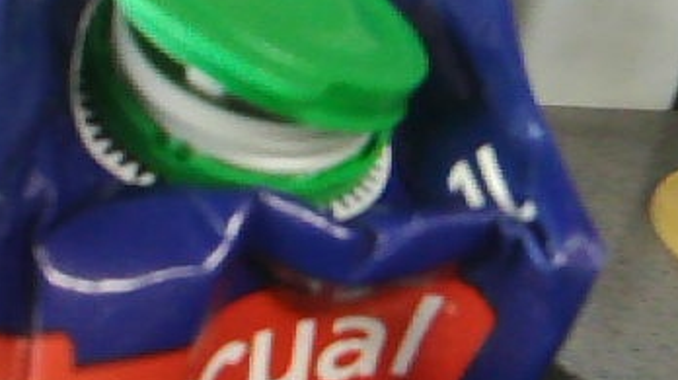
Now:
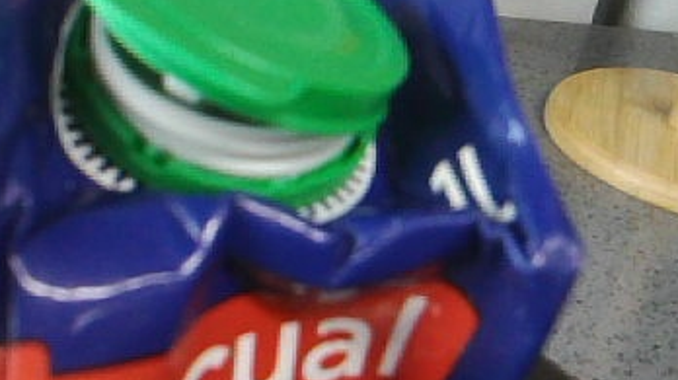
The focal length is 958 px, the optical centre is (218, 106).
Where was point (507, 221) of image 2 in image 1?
moved
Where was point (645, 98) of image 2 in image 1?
out of view
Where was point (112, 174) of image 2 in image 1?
moved
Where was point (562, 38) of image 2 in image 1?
[647, 127]
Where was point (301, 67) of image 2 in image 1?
moved
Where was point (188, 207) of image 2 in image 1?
moved
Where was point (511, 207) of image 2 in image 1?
moved
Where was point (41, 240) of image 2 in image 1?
moved
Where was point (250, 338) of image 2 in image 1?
moved
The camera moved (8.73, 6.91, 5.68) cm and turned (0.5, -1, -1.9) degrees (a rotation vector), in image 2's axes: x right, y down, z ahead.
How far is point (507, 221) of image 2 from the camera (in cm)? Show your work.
In image 1: it moved, so can't triangulate
Depth by eye ~ 8.2 cm
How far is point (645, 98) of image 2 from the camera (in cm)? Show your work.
In image 1: out of view, so can't triangulate
Depth by eye ~ 48.4 cm
